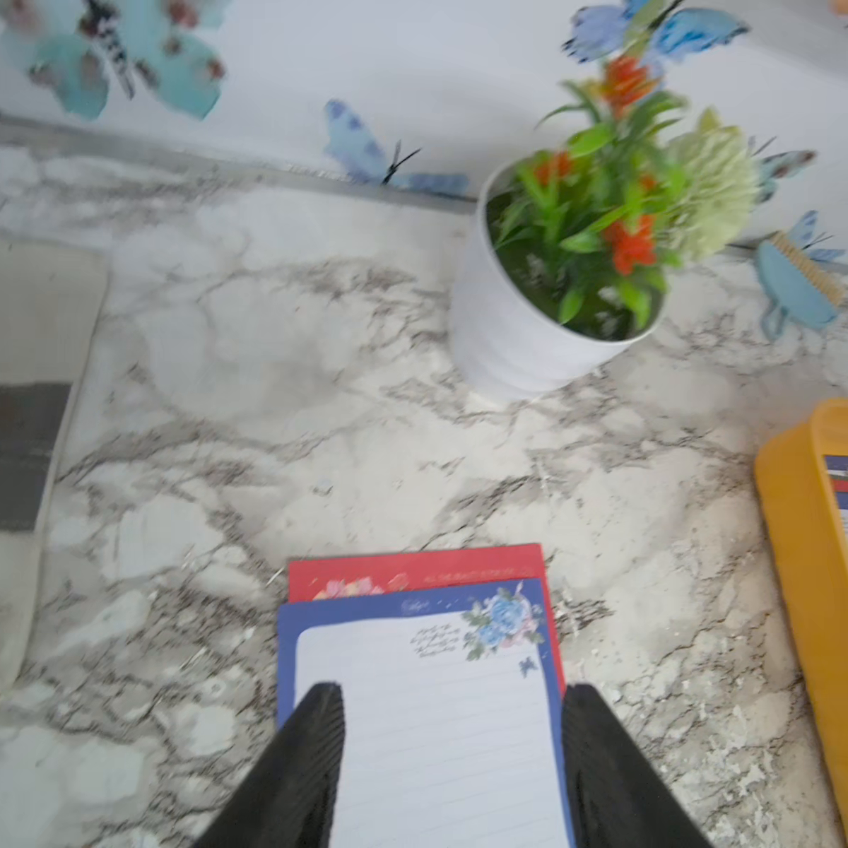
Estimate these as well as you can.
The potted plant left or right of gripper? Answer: right
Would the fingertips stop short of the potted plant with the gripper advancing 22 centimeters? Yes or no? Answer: no
